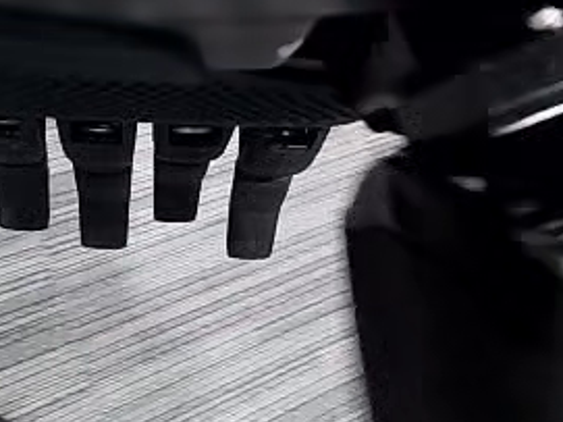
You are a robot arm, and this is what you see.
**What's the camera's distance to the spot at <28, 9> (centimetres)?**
about 6.0 centimetres

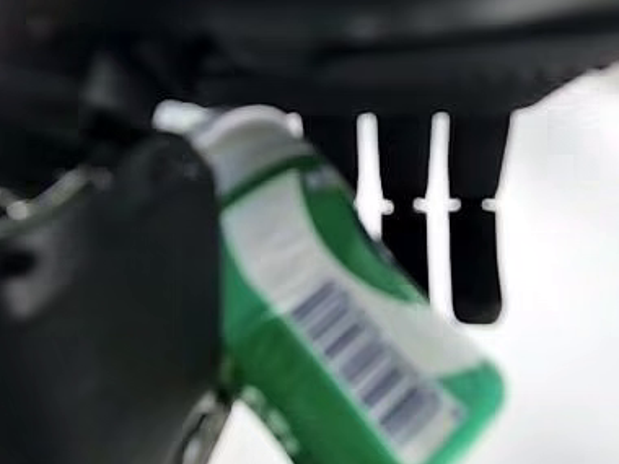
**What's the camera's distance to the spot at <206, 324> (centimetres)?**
about 8.0 centimetres

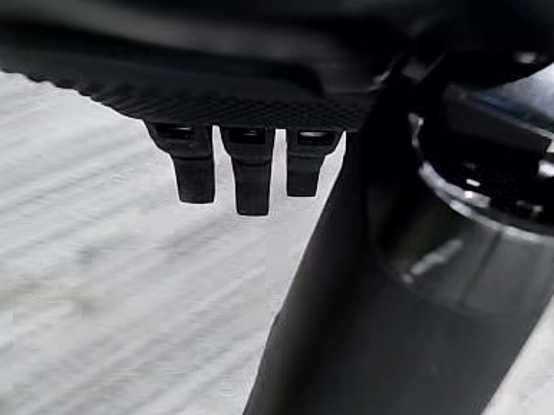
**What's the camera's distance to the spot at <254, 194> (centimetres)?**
about 18.6 centimetres

